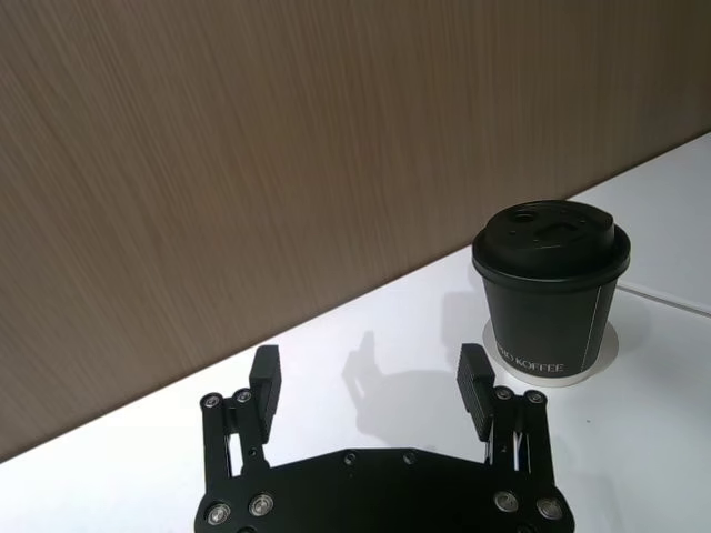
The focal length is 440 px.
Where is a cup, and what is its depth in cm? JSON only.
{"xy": [550, 291], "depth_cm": 22.1}
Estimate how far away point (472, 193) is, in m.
0.464
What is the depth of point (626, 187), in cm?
53.0
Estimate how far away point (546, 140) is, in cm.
48.2
